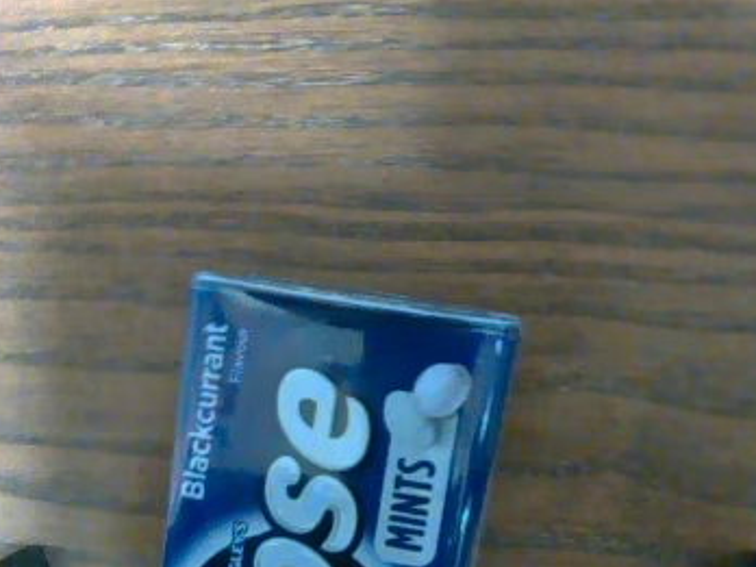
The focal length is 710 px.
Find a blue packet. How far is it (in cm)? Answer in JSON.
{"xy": [342, 383], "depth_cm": 7.8}
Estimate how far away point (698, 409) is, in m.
0.096
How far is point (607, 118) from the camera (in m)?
0.096
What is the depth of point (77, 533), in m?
0.106
